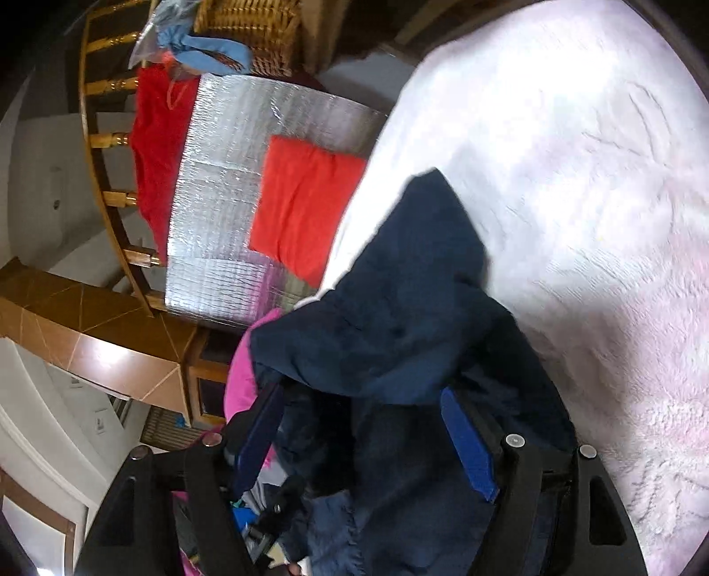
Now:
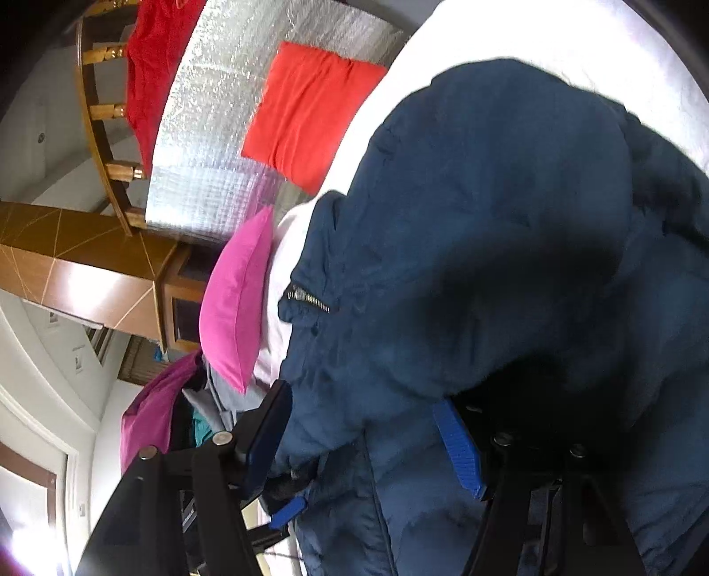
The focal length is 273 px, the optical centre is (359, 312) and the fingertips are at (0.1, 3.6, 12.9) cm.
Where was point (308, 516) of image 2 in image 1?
[321, 561]
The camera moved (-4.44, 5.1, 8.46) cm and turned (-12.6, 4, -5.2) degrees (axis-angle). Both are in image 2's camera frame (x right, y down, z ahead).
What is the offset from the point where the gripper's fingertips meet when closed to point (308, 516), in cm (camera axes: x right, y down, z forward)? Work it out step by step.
In image 1: (321, 561)
Lens distortion: too large to triangulate
Depth ≈ 24.8 cm
Right of the camera ≈ -6.0 cm
Down from the camera ≈ 23.9 cm
From the fingertips = (right, down, depth) − fingertips = (-6.0, 23.9, 24.8) − (0.1, 3.6, 12.9) = (-6.1, 20.3, 11.9) cm
Would closing now pinch that exact spot? no
